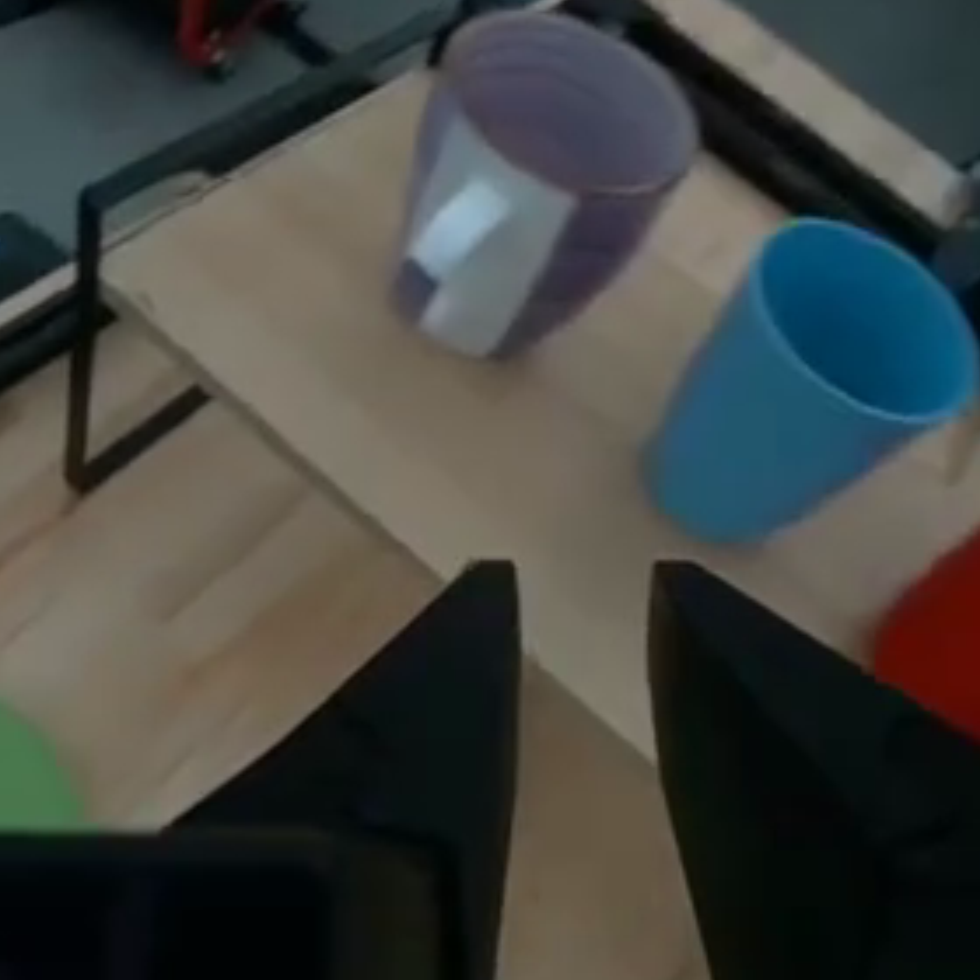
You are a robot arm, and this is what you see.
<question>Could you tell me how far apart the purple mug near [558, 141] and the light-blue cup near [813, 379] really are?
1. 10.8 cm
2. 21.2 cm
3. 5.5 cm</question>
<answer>1. 10.8 cm</answer>
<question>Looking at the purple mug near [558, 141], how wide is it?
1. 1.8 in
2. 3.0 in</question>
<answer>2. 3.0 in</answer>
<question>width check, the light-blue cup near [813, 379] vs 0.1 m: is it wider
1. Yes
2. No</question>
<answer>2. No</answer>
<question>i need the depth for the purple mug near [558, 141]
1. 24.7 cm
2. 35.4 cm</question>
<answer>2. 35.4 cm</answer>
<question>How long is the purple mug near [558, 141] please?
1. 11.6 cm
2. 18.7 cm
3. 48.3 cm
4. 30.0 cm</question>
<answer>1. 11.6 cm</answer>
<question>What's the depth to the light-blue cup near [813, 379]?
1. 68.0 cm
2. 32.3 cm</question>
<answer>2. 32.3 cm</answer>
